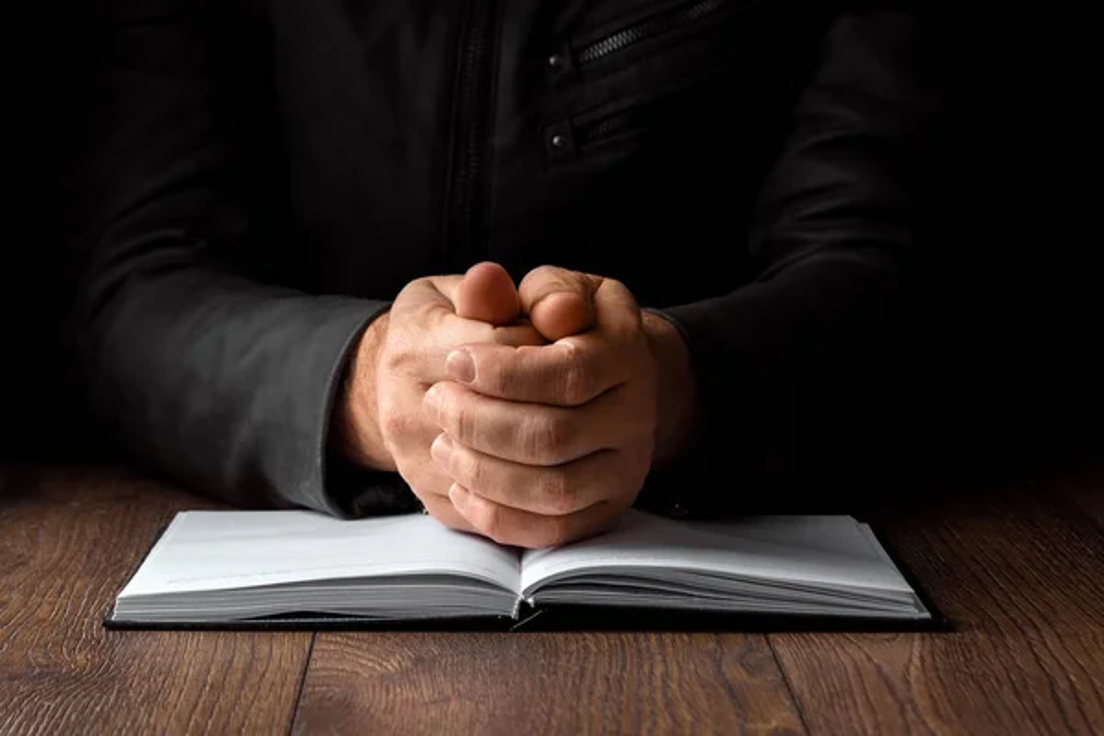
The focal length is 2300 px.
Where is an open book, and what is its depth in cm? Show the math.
Position in the image: (505, 578)
Edge pixels: (124, 589), (897, 567)
Apparent span = sqrt((897 - 124)^2 + (589 - 567)^2) = 773 px
Physical span: about 27.5 cm
Depth = focal length * physical span / apparent span = 2300 * 27.5 / 773 = 81.8 cm
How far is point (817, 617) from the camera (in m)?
0.81
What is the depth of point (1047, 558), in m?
0.90
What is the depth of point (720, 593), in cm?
81.8
